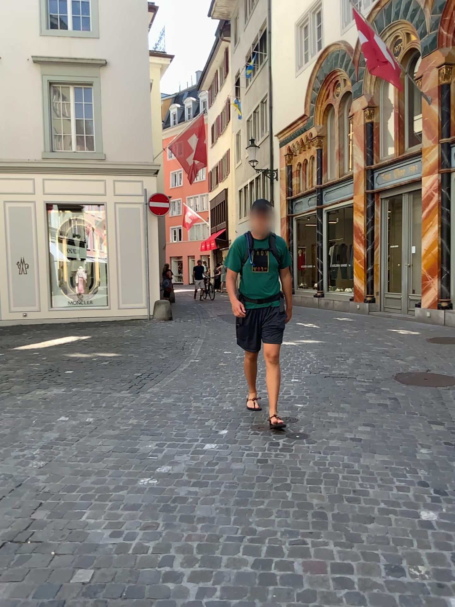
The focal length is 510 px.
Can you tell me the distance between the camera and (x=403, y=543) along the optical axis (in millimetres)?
2387

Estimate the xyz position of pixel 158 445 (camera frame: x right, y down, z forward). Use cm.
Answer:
(-52, 107, 375)

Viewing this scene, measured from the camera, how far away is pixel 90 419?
4430 millimetres

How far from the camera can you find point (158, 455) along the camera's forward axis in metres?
3.56

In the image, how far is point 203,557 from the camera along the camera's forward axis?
2.29 m

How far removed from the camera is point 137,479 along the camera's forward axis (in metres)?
3.16

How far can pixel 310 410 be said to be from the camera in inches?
177

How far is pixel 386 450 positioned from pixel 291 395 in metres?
1.47

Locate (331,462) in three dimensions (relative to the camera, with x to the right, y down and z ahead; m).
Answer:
(0.69, 1.07, 3.36)

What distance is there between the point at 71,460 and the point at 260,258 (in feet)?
6.99

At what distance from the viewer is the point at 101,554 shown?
7.70 feet

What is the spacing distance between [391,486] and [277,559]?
105 cm

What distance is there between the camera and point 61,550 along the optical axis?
241 centimetres

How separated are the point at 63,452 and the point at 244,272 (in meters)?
1.98

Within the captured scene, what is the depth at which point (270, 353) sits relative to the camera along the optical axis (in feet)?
13.9

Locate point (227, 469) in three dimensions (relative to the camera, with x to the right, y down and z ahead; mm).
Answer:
(-6, 1084, 3264)
